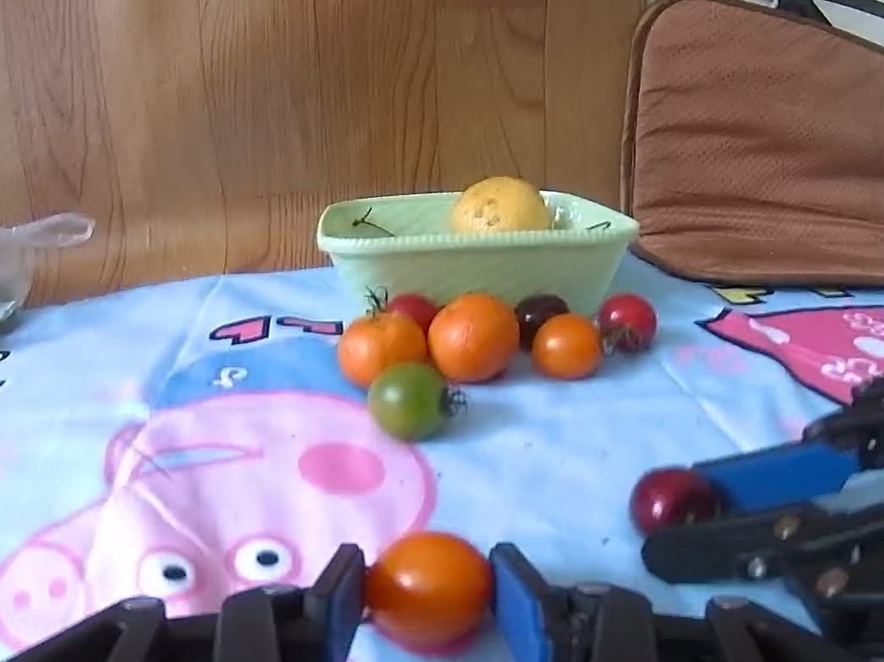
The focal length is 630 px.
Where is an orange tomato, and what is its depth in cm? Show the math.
Location: (430, 587)
Edges: (377, 557), (481, 625)
Apparent span = sqrt((481 - 377)^2 + (625 - 557)^2) = 124 px
Physical span ≈ 2.9 cm
Distance from the camera = focal length * physical span / apparent span = 630 * 2.9 / 124 = 14.7 cm
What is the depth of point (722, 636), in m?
0.082
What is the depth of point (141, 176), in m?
0.449
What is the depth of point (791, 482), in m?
0.169
